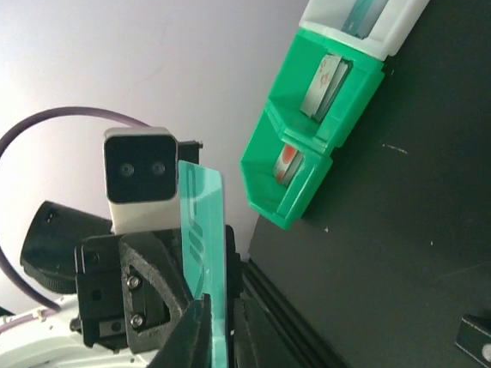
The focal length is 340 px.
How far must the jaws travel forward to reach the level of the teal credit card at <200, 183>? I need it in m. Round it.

0.03 m

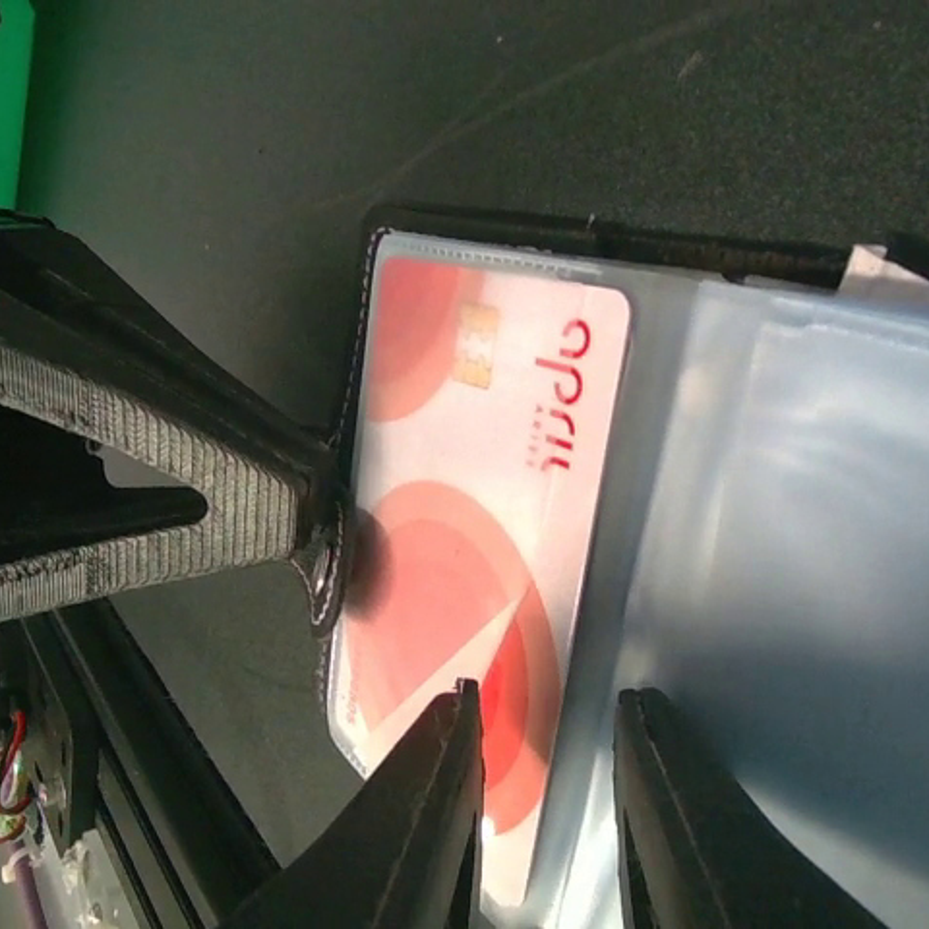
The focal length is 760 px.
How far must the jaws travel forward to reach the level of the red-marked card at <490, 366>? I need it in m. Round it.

0.03 m

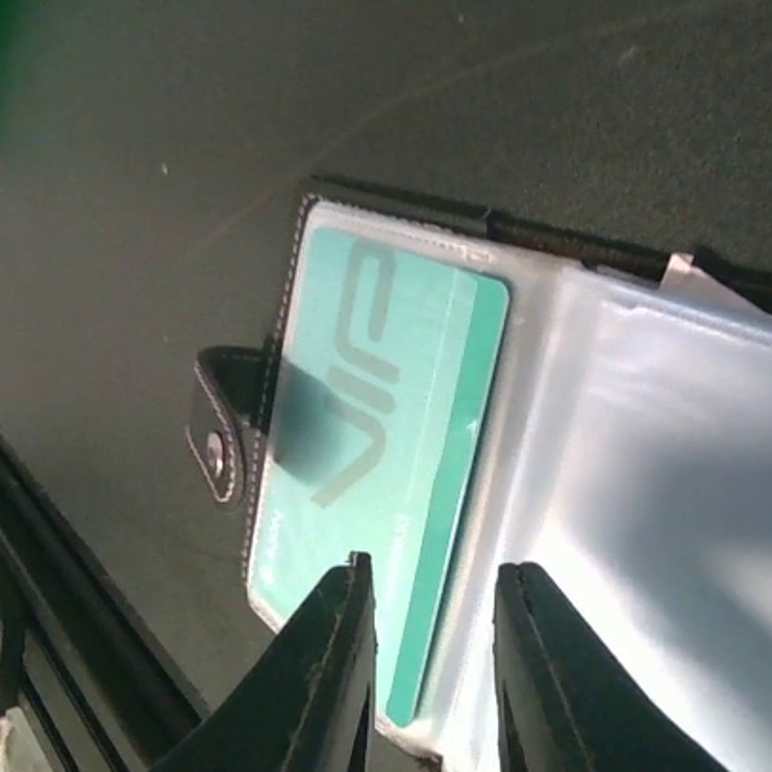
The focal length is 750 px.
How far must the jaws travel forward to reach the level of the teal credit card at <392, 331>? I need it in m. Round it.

0.05 m

